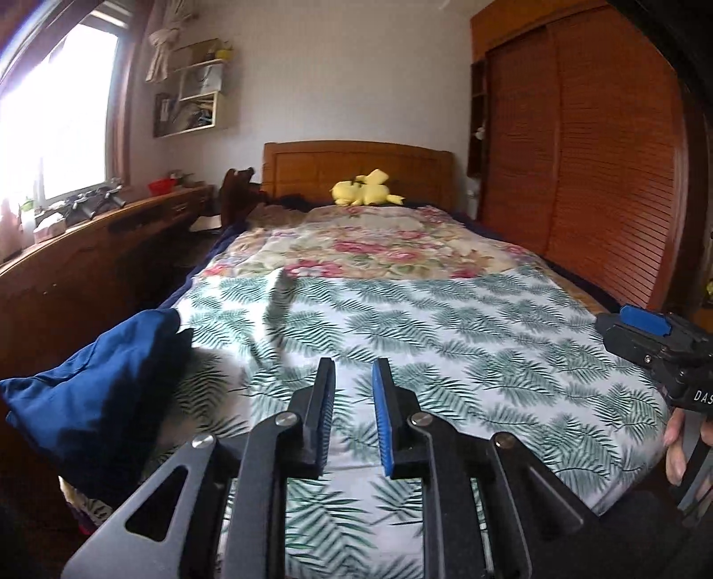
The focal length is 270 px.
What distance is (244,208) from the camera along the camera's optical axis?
1480 mm

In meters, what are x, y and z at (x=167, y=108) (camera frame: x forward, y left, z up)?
(1.328, 1.410, 1.424)

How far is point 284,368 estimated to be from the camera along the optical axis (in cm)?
45.5

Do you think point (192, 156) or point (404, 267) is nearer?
point (404, 267)

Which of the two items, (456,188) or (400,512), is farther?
(456,188)

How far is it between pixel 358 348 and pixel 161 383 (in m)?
0.373

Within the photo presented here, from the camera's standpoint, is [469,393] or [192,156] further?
[192,156]

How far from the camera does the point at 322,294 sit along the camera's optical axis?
2.416ft

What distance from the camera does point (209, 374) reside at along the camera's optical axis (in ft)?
1.337

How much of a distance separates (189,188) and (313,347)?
181.6 cm

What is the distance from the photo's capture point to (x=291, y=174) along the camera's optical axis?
1.835 meters

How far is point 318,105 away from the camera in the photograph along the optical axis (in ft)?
5.599

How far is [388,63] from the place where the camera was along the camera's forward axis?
5.171 ft

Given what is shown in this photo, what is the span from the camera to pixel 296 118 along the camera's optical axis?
68.34 inches

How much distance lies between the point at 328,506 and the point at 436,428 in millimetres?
256

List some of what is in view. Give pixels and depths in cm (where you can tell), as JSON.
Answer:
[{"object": "bed", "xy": [445, 338], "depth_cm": 57.9}, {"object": "folded garment", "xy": [96, 379]}, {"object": "floral quilt", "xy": [383, 245], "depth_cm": 123.0}, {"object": "headboard", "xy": [311, 165], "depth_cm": 183.2}, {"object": "yellow plush toy", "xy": [365, 191], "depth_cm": 176.7}]

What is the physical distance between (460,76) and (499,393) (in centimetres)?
245.1

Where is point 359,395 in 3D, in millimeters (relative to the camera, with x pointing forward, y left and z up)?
(420, -9, -158)
